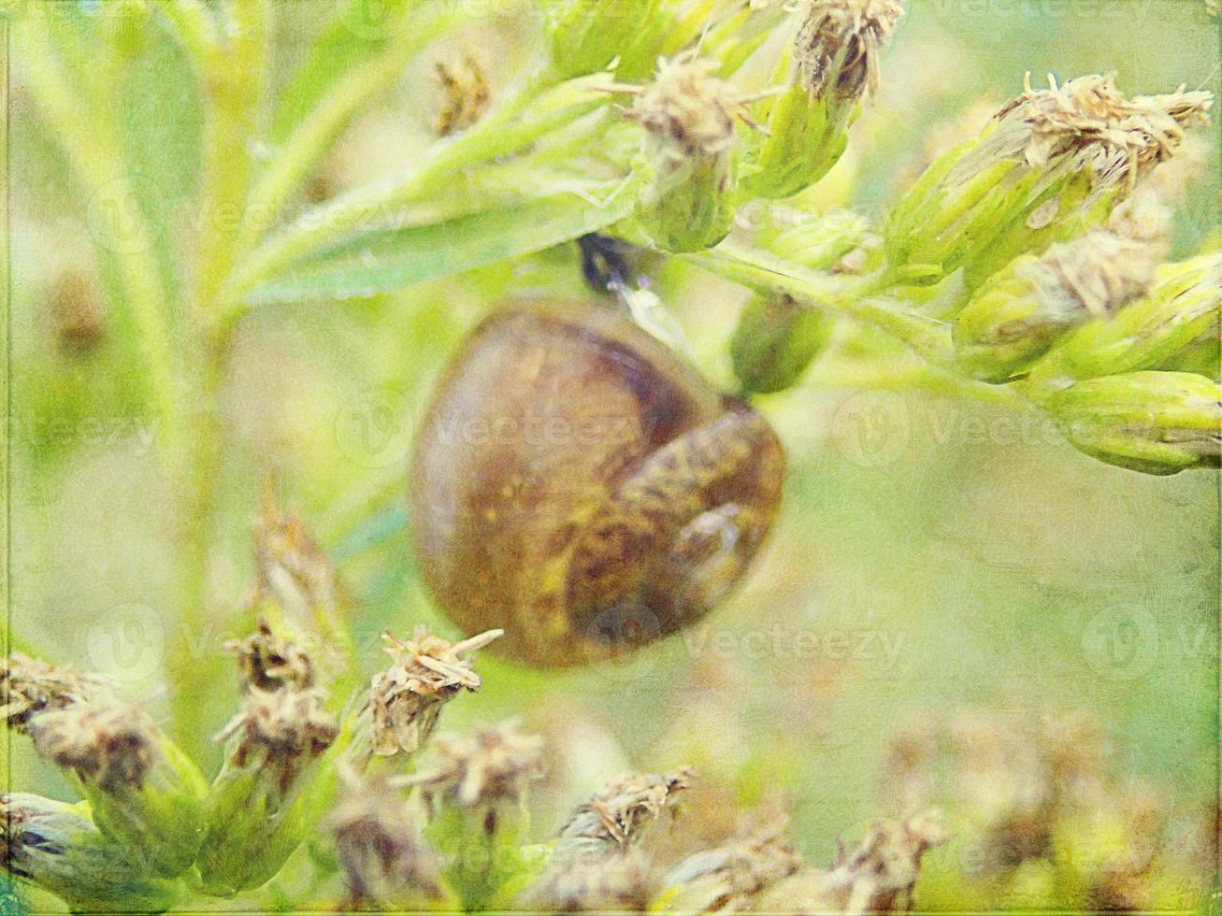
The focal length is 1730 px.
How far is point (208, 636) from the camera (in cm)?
5.4
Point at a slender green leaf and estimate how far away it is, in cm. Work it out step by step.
Pixel: (438, 248)
Opposite edges: (248, 299), (633, 200)
Apparent span = sqrt((633 - 248)^2 + (299 - 200)^2) = 398 px
Physical span ≈ 1.2 cm
Distance from the camera = focal length * physical span / apparent span = 1730 * 1.2 / 398 = 5.2 cm
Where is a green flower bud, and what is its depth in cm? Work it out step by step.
Pixel: (1036, 176)
Opposite edges: (887, 254), (1207, 93)
Apparent span = sqrt((1207 - 887)^2 + (254 - 93)^2) = 358 px
Physical span ≈ 1.0 cm
Distance from the camera = focal length * physical span / apparent span = 1730 * 1.0 / 358 = 4.8 cm
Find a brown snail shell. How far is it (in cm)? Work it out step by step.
Pixel: (583, 486)
Opposite edges: (422, 435), (759, 541)
Apparent span = sqrt((759 - 422)^2 + (541 - 435)^2) = 353 px
Physical span ≈ 1.1 cm
Distance from the camera = focal length * physical span / apparent span = 1730 * 1.1 / 353 = 5.4 cm
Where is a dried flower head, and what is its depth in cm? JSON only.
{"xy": [1094, 130], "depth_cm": 4.8}
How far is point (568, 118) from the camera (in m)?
0.05
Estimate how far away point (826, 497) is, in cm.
5.6
